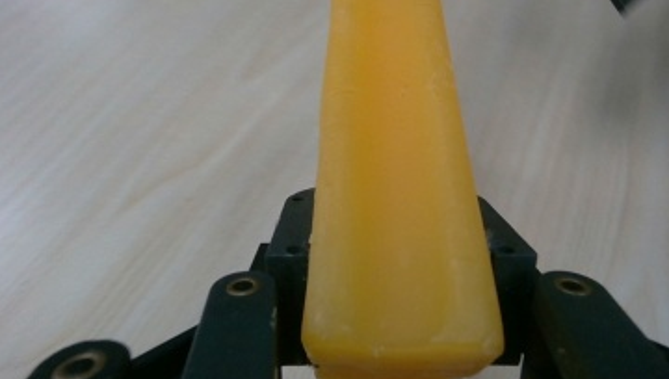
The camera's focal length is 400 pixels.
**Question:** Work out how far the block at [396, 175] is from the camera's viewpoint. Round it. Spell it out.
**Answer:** three inches

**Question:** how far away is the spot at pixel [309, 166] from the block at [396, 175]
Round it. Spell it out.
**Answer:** four inches

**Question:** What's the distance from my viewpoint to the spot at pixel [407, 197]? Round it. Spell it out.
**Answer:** three inches

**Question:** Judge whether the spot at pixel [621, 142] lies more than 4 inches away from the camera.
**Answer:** yes

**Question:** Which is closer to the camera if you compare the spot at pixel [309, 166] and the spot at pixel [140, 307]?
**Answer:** the spot at pixel [140, 307]

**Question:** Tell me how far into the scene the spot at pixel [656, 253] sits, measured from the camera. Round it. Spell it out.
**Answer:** six inches

